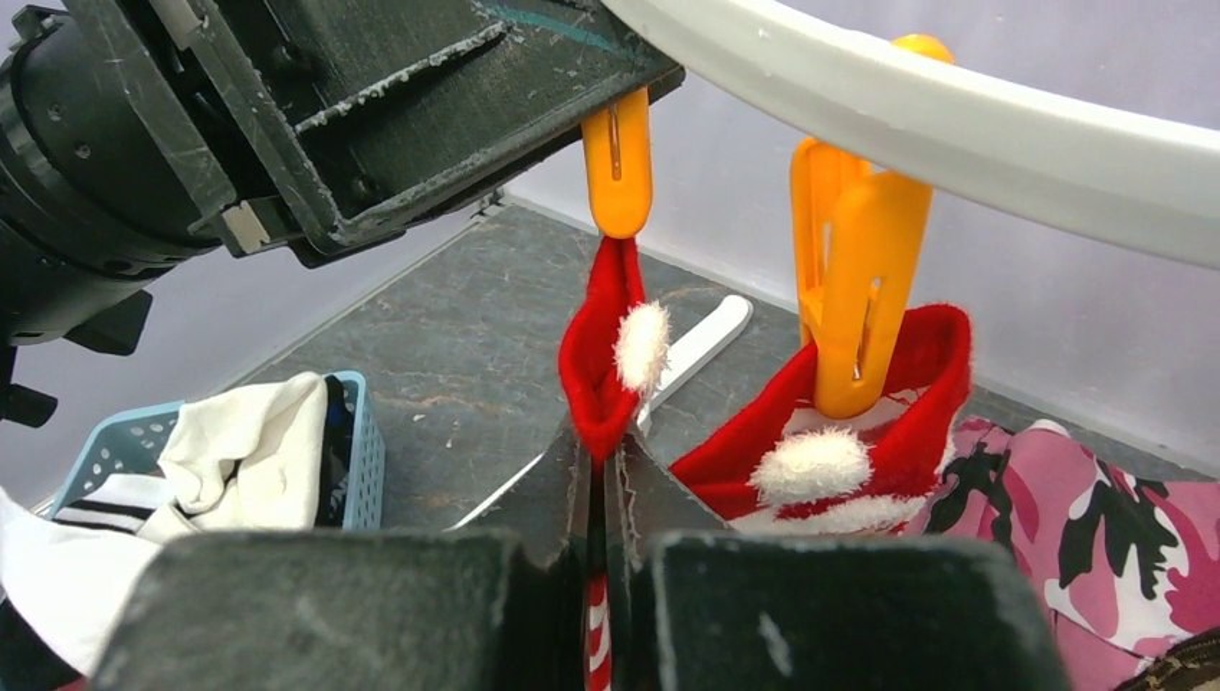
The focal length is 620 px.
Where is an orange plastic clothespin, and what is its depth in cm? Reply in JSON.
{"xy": [862, 208], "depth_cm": 9.8}
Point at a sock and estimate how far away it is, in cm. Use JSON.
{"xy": [69, 567], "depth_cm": 32.9}
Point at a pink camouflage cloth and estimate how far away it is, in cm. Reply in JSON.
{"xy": [1107, 533], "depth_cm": 41.2}
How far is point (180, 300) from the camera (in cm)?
62.1
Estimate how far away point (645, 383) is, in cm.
11.7
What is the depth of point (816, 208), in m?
0.110
